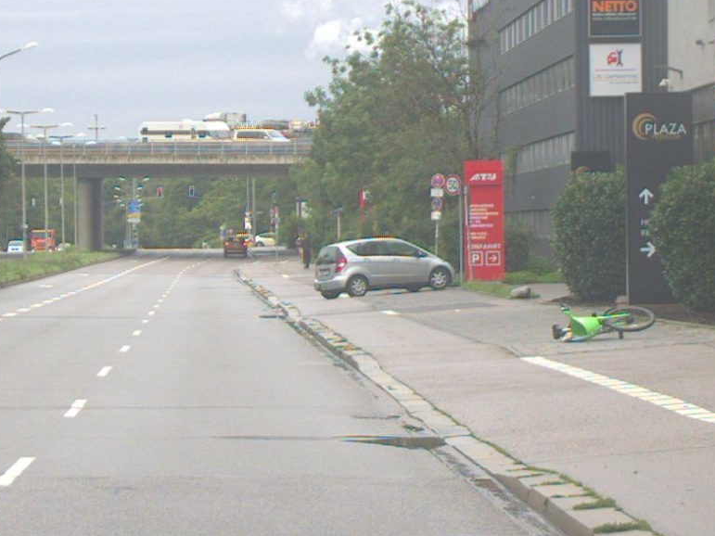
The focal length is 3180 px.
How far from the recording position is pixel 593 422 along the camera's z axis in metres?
26.2

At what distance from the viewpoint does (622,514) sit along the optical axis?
16.9 metres

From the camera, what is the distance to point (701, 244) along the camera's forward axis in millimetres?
49859

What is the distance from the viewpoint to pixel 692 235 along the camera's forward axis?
50.0 meters

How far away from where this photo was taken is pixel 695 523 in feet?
51.9

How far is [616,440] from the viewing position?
2347cm

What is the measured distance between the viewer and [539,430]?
25.8m

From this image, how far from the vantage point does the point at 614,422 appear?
2610cm
